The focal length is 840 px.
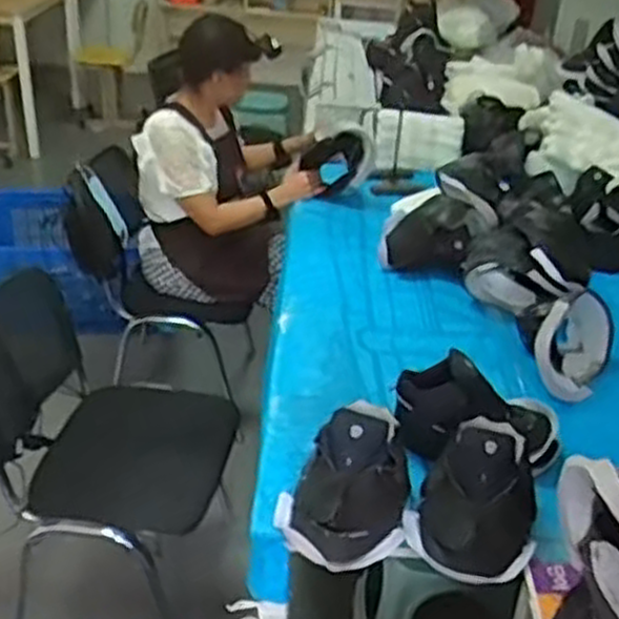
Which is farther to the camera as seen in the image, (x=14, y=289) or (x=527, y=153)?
(x=527, y=153)

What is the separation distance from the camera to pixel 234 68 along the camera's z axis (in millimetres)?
2438

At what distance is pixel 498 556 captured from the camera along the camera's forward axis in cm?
126.0

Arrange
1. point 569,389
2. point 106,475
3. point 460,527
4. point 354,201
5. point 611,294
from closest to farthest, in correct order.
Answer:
point 460,527 → point 569,389 → point 106,475 → point 611,294 → point 354,201

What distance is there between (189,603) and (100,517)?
1.804ft

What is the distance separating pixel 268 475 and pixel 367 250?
943 millimetres

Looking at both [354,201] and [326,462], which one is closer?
[326,462]

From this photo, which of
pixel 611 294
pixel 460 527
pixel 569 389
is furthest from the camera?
pixel 611 294

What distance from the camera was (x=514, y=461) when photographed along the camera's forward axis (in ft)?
4.274

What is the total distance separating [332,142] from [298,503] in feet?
4.577

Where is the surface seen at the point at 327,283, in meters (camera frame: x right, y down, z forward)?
(0.043, -0.061, 1.985)

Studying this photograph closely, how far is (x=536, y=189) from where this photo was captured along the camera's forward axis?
232.5 centimetres

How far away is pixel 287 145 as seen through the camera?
9.429ft

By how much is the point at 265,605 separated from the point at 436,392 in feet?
1.507

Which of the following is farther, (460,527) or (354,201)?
(354,201)

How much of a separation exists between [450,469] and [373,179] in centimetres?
140.0

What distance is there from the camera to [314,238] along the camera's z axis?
2257 mm

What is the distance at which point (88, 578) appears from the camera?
2437 millimetres

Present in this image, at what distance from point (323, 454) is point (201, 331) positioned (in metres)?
1.296

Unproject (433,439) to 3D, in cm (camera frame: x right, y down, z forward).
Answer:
(21.0, 22.0, 140.6)

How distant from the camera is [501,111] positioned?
106.95 inches

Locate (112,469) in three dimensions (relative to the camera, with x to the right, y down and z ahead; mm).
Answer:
(-440, 359, 1901)

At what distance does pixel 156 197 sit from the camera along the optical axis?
7.943 feet
